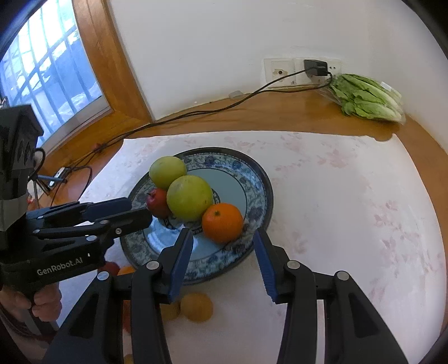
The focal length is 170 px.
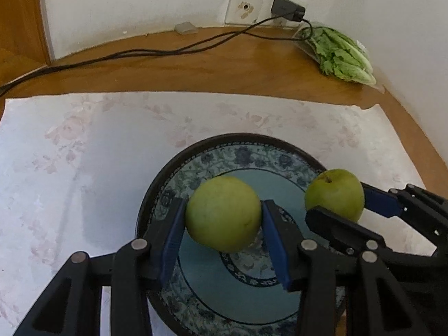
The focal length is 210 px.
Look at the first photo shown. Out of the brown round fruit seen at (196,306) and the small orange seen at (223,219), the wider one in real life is the small orange.
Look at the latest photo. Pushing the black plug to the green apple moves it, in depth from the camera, closer
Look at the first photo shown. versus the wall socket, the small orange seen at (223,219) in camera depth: closer
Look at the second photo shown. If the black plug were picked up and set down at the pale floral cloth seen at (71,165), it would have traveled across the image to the left.
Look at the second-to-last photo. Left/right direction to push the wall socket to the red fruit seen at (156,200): left.
